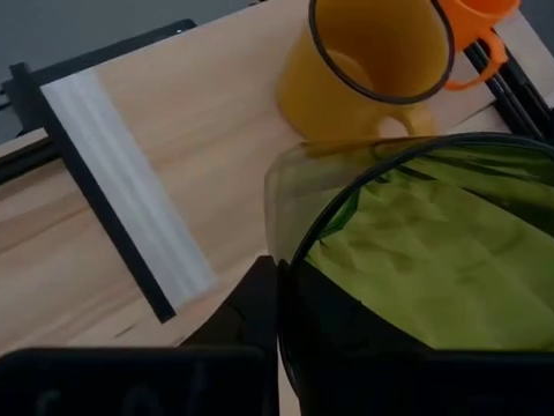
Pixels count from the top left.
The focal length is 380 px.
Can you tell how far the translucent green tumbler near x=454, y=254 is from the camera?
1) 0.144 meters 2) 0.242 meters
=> 1) 0.144 meters
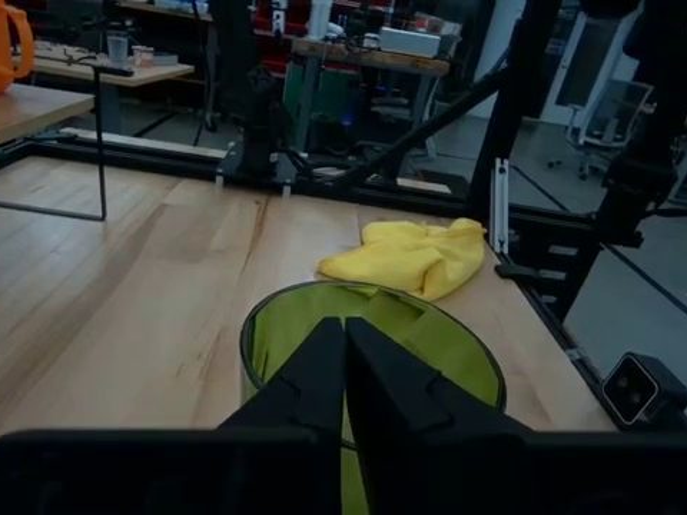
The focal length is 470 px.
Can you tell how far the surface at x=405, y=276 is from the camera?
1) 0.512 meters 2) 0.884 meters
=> 1) 0.512 meters
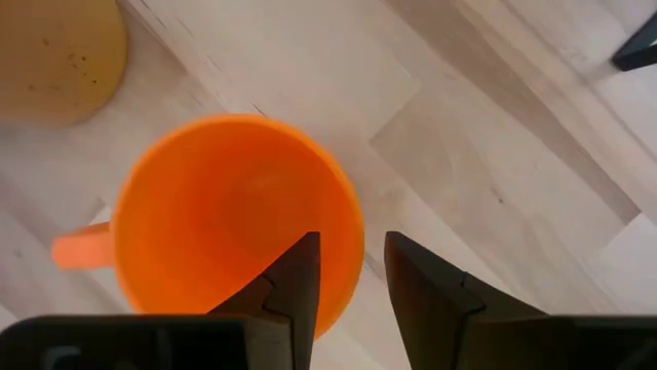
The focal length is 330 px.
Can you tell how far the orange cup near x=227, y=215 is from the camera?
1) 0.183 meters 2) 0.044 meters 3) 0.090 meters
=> 1) 0.183 meters
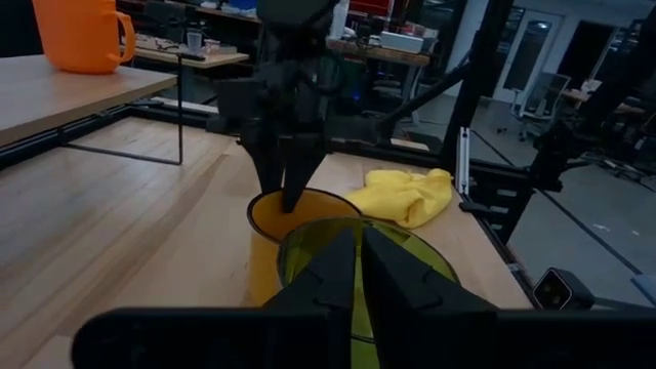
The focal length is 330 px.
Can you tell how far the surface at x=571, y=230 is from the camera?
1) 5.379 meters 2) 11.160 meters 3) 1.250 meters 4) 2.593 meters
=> 4) 2.593 meters
